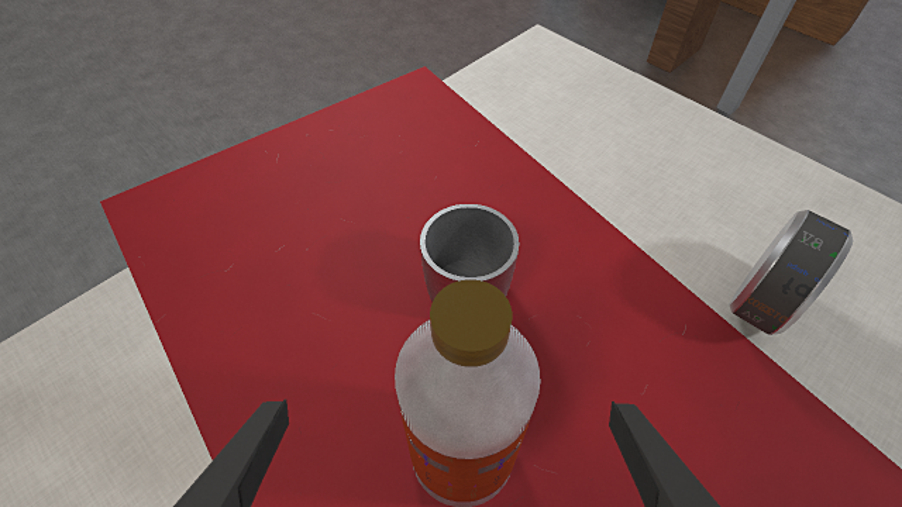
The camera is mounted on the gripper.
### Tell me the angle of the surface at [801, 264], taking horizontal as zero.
34 degrees

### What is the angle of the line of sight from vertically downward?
37 degrees

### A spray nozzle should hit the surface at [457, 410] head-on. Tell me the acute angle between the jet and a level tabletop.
29 degrees

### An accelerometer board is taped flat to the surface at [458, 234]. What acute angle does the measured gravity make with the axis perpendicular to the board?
87 degrees

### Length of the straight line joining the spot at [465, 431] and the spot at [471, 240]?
0.205 metres

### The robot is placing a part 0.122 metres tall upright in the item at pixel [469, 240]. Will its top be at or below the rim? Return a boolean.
false

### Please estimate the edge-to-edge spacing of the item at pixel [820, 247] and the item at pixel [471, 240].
0.150 metres

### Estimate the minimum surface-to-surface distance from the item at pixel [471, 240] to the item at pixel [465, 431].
0.056 metres

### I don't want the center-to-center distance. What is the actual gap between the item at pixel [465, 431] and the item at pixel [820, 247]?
0.172 metres

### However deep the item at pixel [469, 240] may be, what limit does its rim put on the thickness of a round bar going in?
0.060 metres

